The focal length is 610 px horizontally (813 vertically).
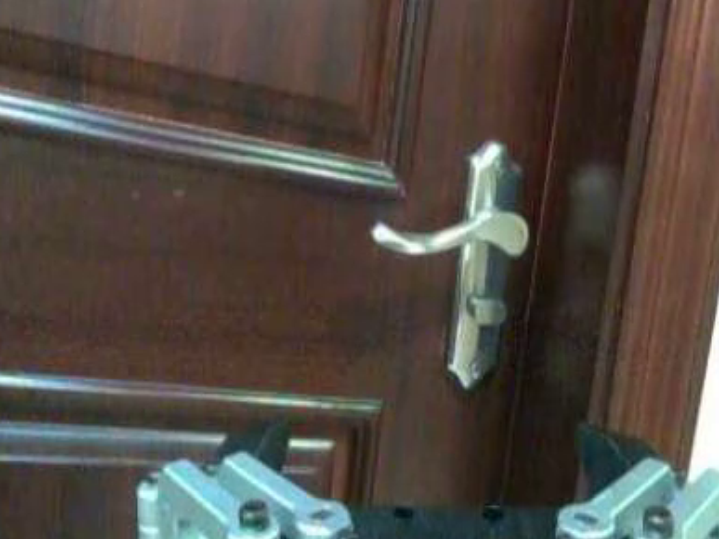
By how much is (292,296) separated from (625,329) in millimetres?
233

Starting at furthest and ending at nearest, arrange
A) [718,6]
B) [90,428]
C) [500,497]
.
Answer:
[500,497] → [90,428] → [718,6]

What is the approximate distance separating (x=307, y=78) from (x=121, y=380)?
0.659ft

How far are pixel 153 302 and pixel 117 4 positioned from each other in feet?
0.48

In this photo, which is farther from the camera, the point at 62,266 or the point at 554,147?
the point at 554,147

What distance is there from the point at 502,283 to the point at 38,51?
343 mm

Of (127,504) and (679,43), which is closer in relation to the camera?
(679,43)

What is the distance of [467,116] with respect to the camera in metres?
0.46

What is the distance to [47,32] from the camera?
0.39m

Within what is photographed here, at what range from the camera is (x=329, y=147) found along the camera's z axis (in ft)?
1.44

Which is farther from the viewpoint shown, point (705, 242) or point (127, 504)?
point (127, 504)

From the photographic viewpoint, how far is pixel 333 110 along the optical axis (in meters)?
0.43

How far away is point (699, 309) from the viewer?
0.39 metres

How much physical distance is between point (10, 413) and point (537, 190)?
393mm

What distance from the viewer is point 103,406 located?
1.412ft

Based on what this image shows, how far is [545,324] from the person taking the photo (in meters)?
0.47

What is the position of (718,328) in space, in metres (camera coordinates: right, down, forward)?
(0.262, 0.032, 0.423)

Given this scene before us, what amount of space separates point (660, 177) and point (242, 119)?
282 mm

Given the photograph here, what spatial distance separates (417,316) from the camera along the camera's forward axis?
473 mm

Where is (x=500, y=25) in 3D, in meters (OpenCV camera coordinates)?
(0.110, -0.141, 0.452)

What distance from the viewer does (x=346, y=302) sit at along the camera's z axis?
0.46 meters

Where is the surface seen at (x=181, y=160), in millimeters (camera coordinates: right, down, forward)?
(-118, -55, 416)

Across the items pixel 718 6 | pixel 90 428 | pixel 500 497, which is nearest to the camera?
pixel 718 6
